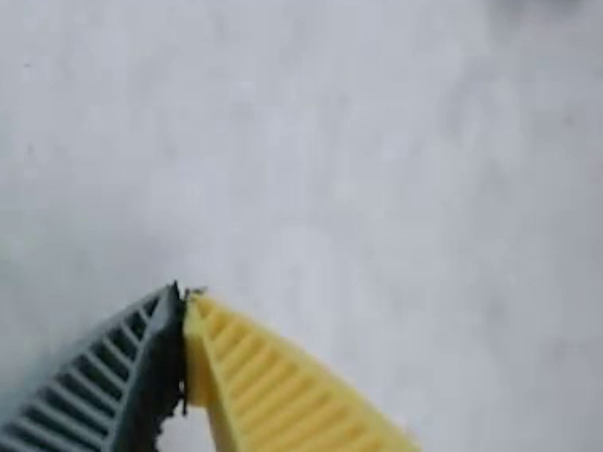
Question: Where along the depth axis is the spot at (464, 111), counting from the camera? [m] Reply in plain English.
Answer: The distance between the lens and the spot at (464, 111) is 0.159 m.

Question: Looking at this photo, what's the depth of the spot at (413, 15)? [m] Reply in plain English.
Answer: The z-distance from the camera to the spot at (413, 15) is 0.160 m.

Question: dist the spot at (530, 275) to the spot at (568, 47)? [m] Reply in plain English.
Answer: The distance of the spot at (530, 275) from the spot at (568, 47) is about 0.051 m.

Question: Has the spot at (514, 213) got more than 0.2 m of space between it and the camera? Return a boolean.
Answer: False

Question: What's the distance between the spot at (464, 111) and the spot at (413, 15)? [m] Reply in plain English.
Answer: The spot at (464, 111) and the spot at (413, 15) are 0.024 m apart.

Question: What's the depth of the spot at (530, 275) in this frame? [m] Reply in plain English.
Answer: The range from the camera to the spot at (530, 275) is 0.155 m.

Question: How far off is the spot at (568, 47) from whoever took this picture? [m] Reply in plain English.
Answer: In this image, the depth of the spot at (568, 47) is roughly 0.162 m.

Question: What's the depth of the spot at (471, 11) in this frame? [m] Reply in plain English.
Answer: In camera coordinates, the spot at (471, 11) has a depth of 0.161 m.

